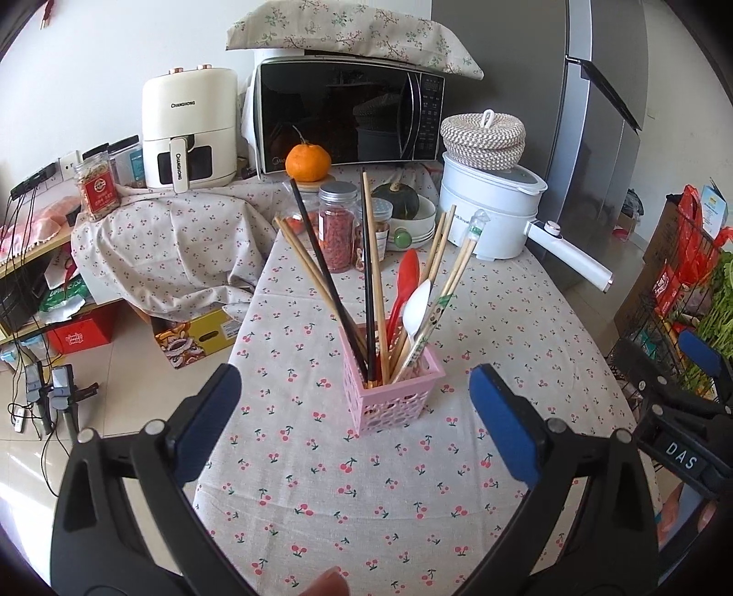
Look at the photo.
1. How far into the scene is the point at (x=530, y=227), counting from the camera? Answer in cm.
46.5
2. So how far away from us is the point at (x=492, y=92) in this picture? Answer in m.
0.578
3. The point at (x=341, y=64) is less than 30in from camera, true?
yes
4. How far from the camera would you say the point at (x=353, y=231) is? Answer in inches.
17.4
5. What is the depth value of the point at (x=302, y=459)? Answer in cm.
24.4
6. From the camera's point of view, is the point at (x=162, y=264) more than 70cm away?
no
